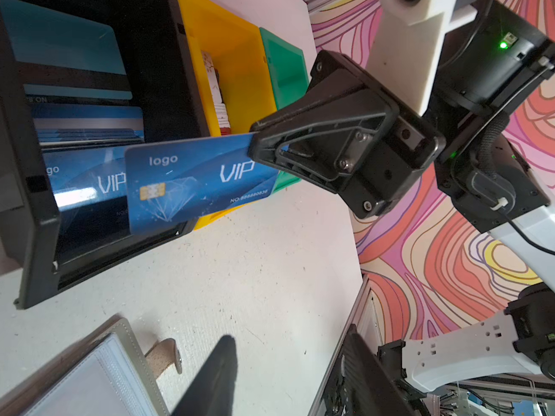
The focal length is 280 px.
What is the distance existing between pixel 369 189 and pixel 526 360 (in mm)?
353

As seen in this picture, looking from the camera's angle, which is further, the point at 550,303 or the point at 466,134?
the point at 550,303

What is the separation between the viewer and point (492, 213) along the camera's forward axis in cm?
24.5

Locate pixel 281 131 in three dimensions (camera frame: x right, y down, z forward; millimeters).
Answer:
(2, -37, 143)

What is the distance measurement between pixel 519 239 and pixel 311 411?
0.384 meters

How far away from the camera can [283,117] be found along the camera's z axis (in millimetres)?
147

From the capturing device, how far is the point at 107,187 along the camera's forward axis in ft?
0.699

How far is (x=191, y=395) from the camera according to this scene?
0.071 m

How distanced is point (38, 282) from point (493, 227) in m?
0.340

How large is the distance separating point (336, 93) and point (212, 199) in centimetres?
9.0

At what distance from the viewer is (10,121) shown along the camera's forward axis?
0.121 m

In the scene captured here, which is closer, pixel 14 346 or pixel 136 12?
pixel 14 346

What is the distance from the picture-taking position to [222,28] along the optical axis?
269 millimetres

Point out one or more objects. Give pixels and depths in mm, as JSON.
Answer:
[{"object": "black bin", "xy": [14, 161], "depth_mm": 122}, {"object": "blue card", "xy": [198, 180], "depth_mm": 139}]

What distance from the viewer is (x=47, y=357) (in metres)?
0.192

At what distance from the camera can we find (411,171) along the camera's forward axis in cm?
16.7

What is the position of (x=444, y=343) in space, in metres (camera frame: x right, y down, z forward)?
(0.261, 0.195, 0.442)

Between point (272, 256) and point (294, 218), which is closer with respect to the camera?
point (272, 256)
